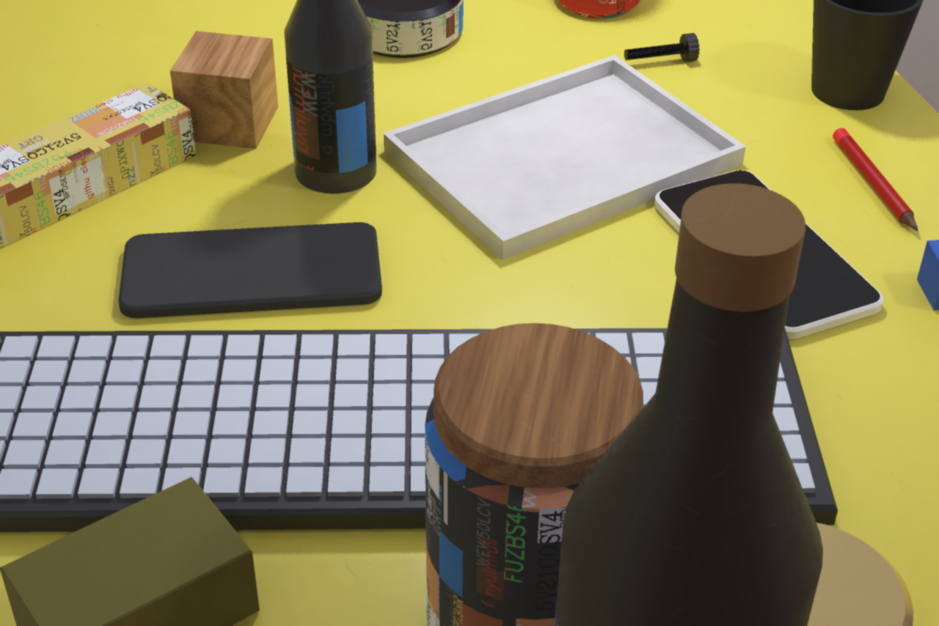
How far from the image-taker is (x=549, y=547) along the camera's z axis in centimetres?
53.3

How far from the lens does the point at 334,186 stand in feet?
2.888

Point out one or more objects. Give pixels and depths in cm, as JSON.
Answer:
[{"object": "pen", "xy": [875, 178], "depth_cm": 88.8}, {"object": "phone", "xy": [250, 270], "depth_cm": 81.2}]

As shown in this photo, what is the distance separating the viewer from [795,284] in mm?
808

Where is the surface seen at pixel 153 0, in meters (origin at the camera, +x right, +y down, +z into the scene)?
(-0.231, -0.228, 1.069)

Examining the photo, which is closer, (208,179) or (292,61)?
(292,61)

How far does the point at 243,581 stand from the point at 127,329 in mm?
213

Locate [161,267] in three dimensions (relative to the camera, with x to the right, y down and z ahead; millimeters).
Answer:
(-171, -25, 813)

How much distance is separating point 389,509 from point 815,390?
0.236 m

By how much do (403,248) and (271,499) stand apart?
0.710 ft

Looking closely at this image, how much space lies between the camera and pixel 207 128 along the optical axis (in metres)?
0.917

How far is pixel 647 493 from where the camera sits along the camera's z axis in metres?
0.397

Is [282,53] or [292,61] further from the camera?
[282,53]

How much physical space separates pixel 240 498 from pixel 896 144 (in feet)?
1.633

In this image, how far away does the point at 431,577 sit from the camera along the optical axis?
1.921 feet

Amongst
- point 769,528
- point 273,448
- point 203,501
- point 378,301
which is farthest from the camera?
point 378,301

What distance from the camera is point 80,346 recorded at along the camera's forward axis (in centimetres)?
74.8

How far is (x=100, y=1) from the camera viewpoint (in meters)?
1.067
